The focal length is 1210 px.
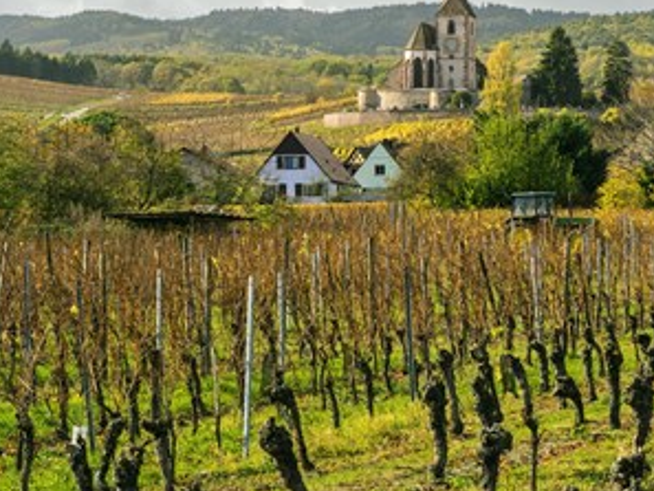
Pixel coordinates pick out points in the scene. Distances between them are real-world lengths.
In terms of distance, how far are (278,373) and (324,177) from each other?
193 ft

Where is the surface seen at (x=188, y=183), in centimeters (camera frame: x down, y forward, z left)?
(-247, 4825, 556)

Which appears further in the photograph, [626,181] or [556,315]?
[626,181]

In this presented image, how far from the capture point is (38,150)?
141ft

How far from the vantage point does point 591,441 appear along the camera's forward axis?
13.6 m

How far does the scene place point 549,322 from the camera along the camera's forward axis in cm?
2453

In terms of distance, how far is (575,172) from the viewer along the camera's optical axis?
189 feet

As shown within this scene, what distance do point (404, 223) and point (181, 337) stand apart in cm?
817

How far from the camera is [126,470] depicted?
837cm

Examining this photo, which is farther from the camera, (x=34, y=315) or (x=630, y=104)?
(x=630, y=104)

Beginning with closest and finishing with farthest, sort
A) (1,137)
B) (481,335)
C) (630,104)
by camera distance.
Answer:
(481,335) → (1,137) → (630,104)

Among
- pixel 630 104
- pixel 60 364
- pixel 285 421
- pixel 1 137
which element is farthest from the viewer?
pixel 630 104

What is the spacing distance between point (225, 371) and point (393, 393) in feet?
11.0

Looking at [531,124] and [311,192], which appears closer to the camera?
[531,124]

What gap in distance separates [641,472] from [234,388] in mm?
10583

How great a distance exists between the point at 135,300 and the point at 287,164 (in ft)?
184

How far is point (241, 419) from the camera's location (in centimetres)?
1562

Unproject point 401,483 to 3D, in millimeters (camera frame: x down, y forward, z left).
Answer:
(2202, 11465, -682)

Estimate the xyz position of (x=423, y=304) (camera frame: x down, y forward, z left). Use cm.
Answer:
(84, 1759, -137)

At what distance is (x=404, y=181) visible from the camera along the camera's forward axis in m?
56.7

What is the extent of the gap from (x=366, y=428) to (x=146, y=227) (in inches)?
893

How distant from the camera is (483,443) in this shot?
9482 mm

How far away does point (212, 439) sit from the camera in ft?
47.3
